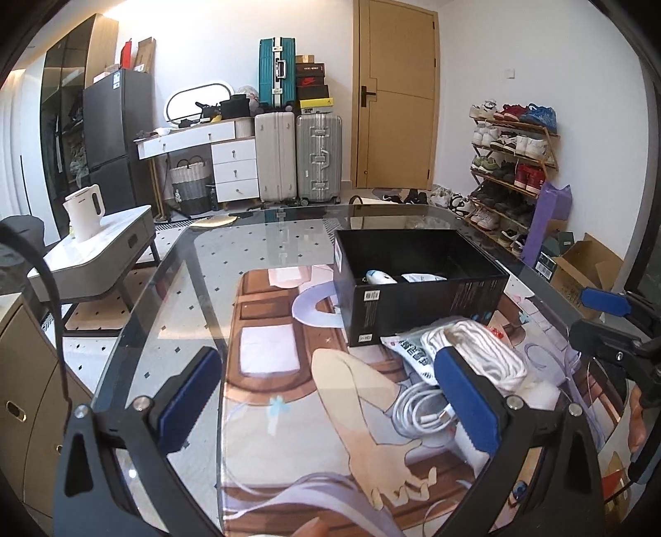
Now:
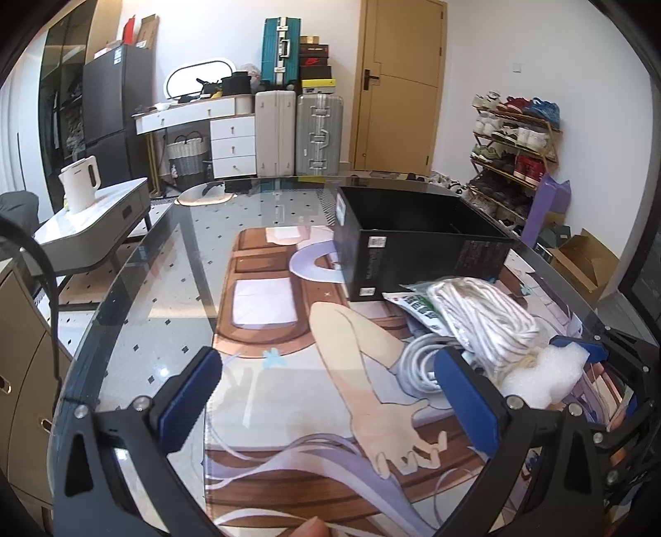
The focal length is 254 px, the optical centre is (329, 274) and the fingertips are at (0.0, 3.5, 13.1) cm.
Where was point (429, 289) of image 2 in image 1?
[422, 338]
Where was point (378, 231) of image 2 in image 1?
[373, 283]
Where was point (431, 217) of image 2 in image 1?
[427, 253]
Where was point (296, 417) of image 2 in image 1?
[299, 457]
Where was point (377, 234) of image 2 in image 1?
[371, 288]
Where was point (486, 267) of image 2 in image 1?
[482, 305]
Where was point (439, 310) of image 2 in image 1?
[432, 358]
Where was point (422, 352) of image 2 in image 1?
[414, 398]
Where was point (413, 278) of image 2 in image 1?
[408, 324]
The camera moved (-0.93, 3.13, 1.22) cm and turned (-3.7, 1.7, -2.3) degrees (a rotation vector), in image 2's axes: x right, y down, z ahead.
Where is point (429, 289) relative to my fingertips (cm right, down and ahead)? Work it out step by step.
Same point in image 1: (422, 338)
Lens distortion: too large to triangulate
Estimated depth ≈ 19.5 cm
Right of the camera ≈ 8.1 cm
Down from the camera ≈ 1.2 cm
Offset = (right, down, depth) - fingertips = (8.1, 1.2, 19.5) - (0.0, 3.5, 13.1) = (8.1, -2.3, 6.4) cm
Between the fingers? no
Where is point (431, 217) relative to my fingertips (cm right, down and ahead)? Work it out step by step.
Same point in image 1: (427, 253)
Lens distortion: too large to triangulate
Estimated depth ≈ 32.1 cm
Right of the camera ≈ 13.9 cm
Down from the camera ≈ -7.9 cm
Offset = (right, down, depth) - fingertips = (13.9, -7.9, 32.1) - (0.0, 3.5, 13.1) = (13.9, -11.4, 19.0) cm
Between the fingers? no
